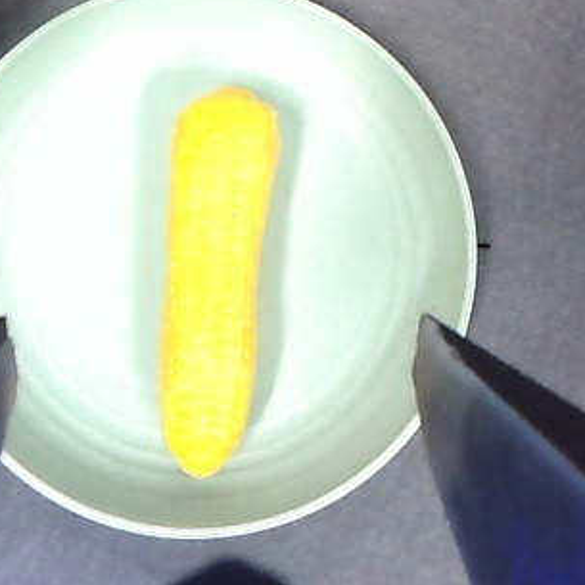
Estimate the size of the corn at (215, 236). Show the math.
True span ≈ 13.5 cm
Opposite edges: (190, 474), (232, 87)
Span in the image = √((232 − 190)² + (474 − 87)²) = 389 px
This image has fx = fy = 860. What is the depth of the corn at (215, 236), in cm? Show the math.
Depth = focal length × true span / span in the image = 860 × 13.5 / 389 = 29.8 cm
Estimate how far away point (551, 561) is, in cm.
8.4
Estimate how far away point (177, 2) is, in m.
0.333
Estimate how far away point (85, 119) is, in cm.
34.0
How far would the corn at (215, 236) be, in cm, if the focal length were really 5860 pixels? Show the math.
Depth = focal length × true span / span in the image = 5860 × 13.5 / 389 = 203.4 cm
